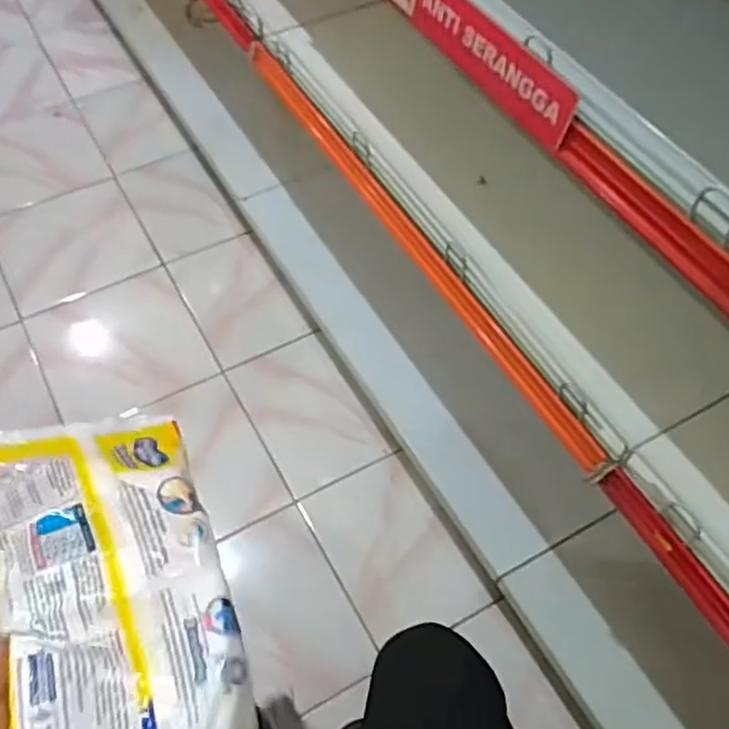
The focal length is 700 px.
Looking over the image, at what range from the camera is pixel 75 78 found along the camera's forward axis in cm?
169.9

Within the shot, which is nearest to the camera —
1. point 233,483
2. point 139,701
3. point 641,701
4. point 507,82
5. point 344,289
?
point 139,701

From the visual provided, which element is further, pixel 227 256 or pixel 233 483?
pixel 227 256

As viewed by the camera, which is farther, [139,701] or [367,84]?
[367,84]

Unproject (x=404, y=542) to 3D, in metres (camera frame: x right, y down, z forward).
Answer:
(0.061, 0.278, 1.084)

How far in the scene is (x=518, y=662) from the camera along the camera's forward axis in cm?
94.4

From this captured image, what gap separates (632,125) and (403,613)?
750 millimetres

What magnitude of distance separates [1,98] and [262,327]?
905 mm

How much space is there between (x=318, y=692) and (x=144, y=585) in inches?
29.15

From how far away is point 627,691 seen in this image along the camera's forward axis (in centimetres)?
92.3

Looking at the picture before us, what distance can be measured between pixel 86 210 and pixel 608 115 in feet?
3.734

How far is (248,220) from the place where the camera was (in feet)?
4.538

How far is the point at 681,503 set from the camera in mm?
704

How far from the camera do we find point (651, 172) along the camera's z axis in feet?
2.081

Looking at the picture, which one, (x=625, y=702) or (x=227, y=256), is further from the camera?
(x=227, y=256)

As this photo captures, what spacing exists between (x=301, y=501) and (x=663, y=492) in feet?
1.975

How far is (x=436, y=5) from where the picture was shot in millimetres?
782

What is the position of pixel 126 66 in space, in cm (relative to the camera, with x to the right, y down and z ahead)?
(-58.9, -73.4, 175.9)

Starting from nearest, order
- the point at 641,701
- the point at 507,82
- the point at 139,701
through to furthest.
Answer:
the point at 139,701 < the point at 507,82 < the point at 641,701

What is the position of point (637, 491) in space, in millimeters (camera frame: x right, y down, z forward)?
(283, 133, 740)

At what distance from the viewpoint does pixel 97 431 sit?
454 mm

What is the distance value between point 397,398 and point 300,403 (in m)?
0.173

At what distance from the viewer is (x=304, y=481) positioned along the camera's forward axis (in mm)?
1170
